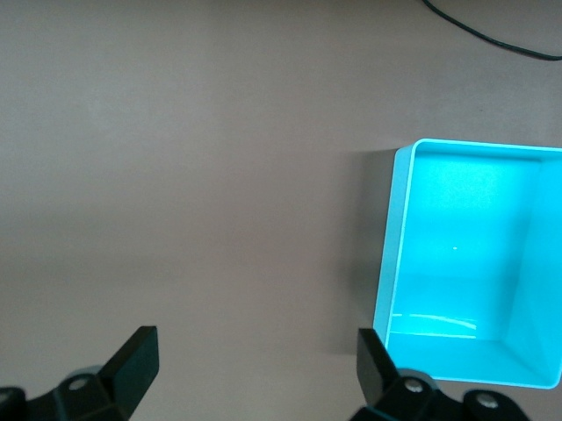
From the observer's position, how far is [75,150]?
1.702 ft

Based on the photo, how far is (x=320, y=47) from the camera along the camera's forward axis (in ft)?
1.600

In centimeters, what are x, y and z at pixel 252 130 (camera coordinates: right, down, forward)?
(-4.6, -12.2, 50.8)

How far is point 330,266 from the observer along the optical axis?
0.539m

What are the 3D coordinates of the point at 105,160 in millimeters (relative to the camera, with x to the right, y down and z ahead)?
(-273, -80, 520)

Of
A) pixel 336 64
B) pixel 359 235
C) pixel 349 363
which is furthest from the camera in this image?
pixel 349 363

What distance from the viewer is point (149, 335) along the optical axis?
0.140m

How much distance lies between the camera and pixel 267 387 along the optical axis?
0.576 metres

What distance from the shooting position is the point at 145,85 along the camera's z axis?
0.501m

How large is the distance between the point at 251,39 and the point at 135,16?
171 millimetres

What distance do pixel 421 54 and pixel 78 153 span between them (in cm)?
53.3

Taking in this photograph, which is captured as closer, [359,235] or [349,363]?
[359,235]

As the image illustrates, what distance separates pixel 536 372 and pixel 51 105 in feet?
2.662

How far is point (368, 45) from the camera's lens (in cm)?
48.6

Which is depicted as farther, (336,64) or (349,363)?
(349,363)

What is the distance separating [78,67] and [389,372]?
579mm

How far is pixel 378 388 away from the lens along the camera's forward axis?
0.115m

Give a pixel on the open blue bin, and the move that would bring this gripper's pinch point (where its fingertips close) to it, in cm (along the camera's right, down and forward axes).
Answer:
(391, 264), offset (16.0, 1.3, 30.4)

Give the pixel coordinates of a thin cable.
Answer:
(492, 39)
